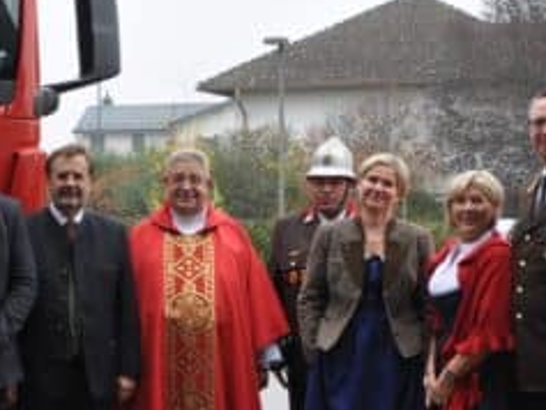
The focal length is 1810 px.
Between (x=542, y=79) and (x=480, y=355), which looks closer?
(x=480, y=355)

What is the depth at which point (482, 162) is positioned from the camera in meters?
39.2

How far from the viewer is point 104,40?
28.5 feet

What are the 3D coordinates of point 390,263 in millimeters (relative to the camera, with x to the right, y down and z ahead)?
(473, 238, 7377)

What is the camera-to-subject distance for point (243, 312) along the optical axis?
771 cm

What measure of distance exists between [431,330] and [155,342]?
1.16 meters

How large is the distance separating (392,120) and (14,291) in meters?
36.6

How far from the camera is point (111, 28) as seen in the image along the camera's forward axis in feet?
28.6

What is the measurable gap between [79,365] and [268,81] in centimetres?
5084

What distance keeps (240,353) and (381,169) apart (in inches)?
39.5

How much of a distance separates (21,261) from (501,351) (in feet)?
6.27

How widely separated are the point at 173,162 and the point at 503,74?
31.4 meters

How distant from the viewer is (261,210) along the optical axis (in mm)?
39212

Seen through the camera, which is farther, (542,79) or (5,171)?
(542,79)

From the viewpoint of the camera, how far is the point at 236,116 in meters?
62.8

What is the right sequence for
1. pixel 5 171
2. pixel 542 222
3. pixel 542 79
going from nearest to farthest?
pixel 542 222 → pixel 5 171 → pixel 542 79

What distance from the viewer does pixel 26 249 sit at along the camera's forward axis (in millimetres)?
7227

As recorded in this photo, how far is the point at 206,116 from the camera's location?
64.1 metres

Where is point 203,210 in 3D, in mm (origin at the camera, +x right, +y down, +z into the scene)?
(-295, 25, 7745)

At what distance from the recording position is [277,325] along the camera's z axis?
25.6 feet

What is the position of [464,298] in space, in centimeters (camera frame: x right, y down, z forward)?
(74, 36, 707)

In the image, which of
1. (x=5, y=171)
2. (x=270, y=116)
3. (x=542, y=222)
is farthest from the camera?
(x=270, y=116)

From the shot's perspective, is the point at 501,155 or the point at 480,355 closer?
the point at 480,355
